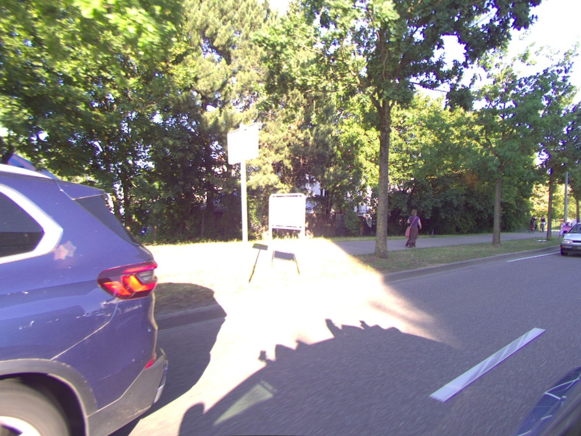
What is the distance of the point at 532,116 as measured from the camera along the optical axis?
50.4ft

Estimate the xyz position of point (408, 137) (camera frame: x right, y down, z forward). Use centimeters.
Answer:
(1003, -667, 3149)

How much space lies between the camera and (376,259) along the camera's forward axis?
10456 millimetres

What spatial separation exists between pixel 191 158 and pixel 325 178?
26.6 feet

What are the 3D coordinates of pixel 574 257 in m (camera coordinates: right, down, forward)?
(10.59, 1.42, 14.24)

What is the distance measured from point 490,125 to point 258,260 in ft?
44.3

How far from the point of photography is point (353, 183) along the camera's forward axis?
2398cm

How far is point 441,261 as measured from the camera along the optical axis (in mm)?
10625

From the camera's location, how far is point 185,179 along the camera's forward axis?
1778 centimetres

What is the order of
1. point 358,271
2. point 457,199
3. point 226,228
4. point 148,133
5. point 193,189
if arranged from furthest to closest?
point 457,199 > point 226,228 > point 193,189 > point 148,133 > point 358,271

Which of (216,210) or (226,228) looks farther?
(216,210)

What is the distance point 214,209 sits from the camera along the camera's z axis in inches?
1001

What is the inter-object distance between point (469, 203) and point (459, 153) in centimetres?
963

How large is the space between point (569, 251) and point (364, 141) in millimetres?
12548

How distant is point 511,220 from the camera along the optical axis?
142 ft

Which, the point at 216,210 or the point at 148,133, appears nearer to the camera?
the point at 148,133

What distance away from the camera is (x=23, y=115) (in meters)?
11.2

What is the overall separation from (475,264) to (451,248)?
400cm

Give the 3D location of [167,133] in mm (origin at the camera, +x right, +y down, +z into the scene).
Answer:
(-4963, -3299, 14253)

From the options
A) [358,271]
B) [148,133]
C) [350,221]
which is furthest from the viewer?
[350,221]

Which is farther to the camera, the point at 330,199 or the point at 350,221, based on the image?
the point at 330,199

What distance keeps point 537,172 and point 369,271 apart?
66.8 feet

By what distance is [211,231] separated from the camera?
68.5ft
